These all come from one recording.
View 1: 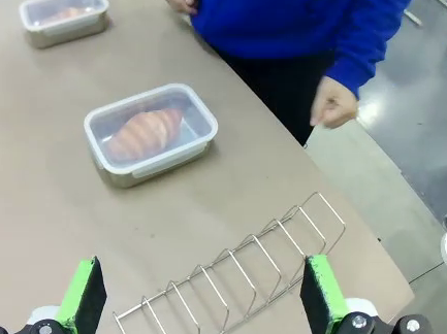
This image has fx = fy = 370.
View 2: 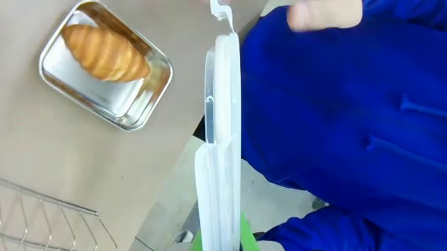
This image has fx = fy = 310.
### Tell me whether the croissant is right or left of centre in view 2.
left

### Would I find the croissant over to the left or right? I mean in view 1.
left

